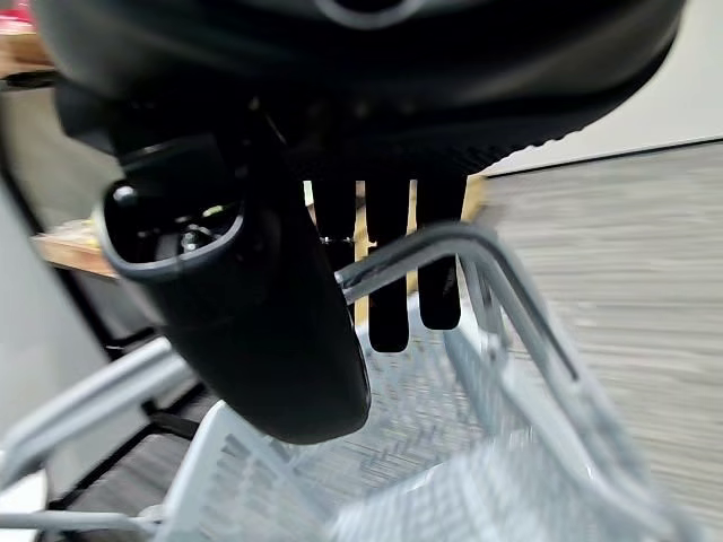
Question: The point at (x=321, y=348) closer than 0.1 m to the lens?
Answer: Yes

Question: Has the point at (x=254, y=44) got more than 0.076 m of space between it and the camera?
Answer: No

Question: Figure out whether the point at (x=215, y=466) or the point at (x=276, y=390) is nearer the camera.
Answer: point at (x=276, y=390)

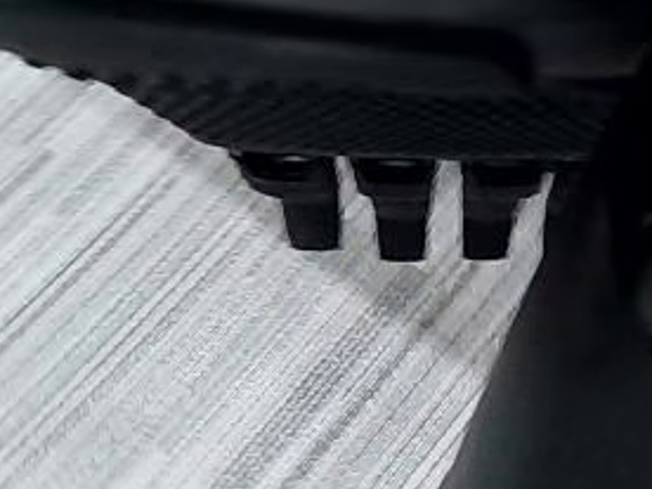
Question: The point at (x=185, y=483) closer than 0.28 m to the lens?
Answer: No

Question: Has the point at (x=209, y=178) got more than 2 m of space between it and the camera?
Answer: No

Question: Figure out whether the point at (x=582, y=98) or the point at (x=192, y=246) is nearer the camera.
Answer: point at (x=582, y=98)

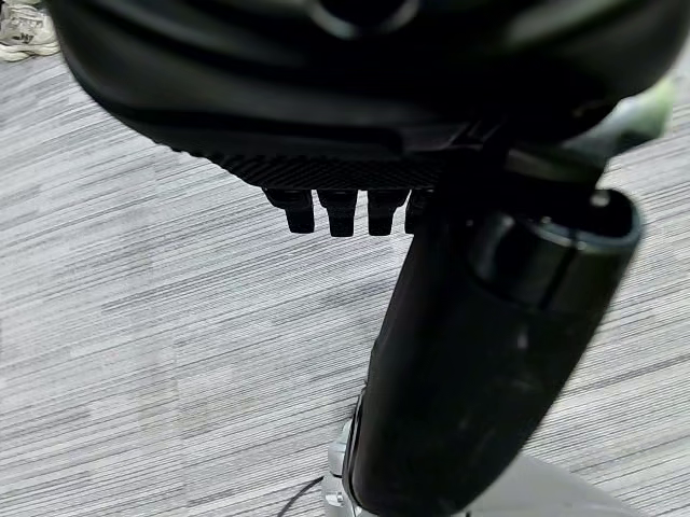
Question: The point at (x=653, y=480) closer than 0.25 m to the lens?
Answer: No

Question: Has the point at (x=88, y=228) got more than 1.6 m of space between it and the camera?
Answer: No

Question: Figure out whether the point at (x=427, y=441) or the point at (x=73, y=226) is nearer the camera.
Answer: point at (x=427, y=441)

